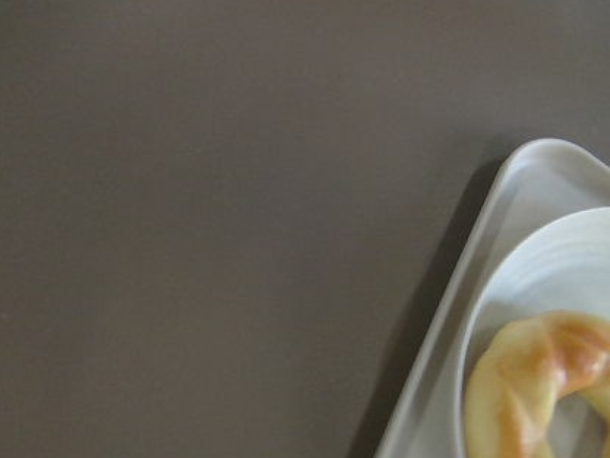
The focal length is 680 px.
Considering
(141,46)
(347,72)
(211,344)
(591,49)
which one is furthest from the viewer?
(591,49)

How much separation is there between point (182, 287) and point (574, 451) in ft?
0.588

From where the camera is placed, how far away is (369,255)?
0.282 m

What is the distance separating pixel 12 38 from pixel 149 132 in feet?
0.199

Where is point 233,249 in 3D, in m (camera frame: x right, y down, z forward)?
(-0.028, 0.008, 0.263)

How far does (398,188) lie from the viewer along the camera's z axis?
296 mm

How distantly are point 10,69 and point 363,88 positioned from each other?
0.144 m

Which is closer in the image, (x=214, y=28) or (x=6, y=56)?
(x=6, y=56)

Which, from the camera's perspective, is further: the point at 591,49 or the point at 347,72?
the point at 591,49

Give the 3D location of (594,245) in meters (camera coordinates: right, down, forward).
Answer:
(0.137, 0.008, 0.322)

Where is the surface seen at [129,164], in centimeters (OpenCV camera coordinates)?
(-6.6, -2.4, 25.9)

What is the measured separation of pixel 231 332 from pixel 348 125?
0.106m

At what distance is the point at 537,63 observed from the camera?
34.6cm

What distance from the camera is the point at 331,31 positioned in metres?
0.308

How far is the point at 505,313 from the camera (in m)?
0.294

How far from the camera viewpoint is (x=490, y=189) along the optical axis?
31.0 centimetres

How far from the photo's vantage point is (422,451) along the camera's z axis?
0.861ft

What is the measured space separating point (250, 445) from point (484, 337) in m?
0.111

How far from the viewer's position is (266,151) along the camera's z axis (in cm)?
28.0

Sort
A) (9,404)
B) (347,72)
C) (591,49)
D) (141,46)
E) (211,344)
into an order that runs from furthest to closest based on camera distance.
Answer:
1. (591,49)
2. (347,72)
3. (141,46)
4. (211,344)
5. (9,404)

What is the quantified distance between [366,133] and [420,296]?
74mm

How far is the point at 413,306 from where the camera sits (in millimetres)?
281

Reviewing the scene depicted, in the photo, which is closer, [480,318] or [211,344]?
[211,344]
